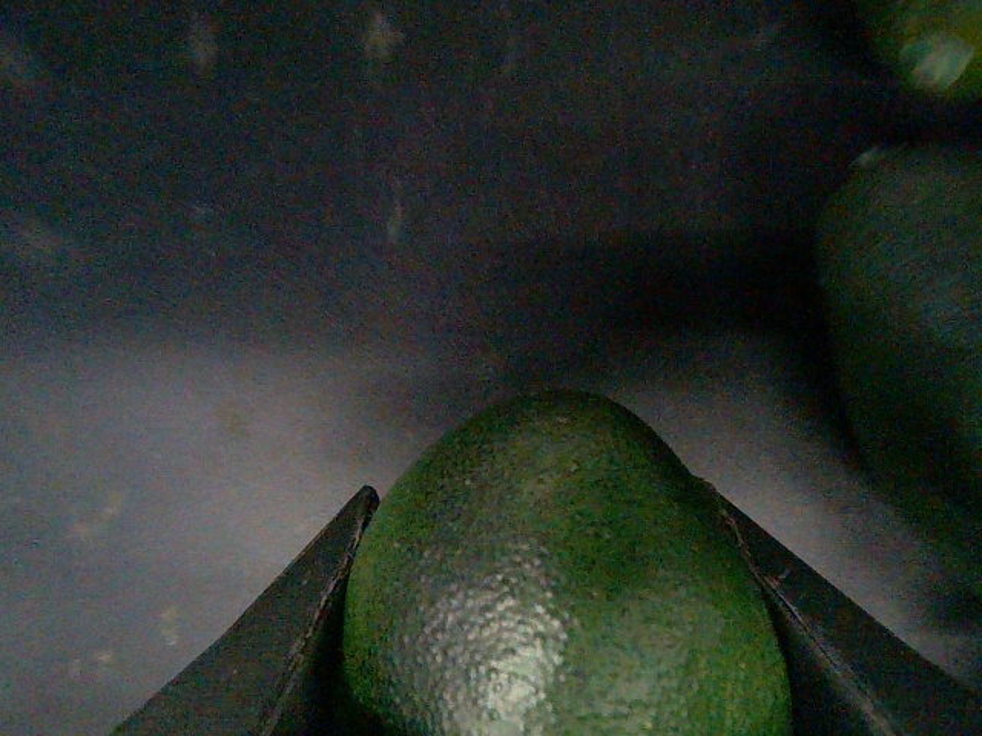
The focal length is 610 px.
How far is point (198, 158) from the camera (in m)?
0.134
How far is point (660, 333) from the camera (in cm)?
13.4
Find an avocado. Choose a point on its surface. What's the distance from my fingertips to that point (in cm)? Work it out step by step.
Where the fingertips would meet: at (539, 512), depth ~ 10.0 cm
Avocado: at (550, 581), depth ~ 6.4 cm
Forward = object depth - fingertip depth = 6.4 - 10.0 = -3.6 cm
Right of the fingertips ~ -0.2 cm
Down from the fingertips ~ -0.1 cm
Total distance = sqrt(forward**2 + right**2 + down**2) = sqrt((-3.6)**2 + (-0.2)**2 + (-0.1)**2) = 3.6 cm
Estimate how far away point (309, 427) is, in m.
0.136
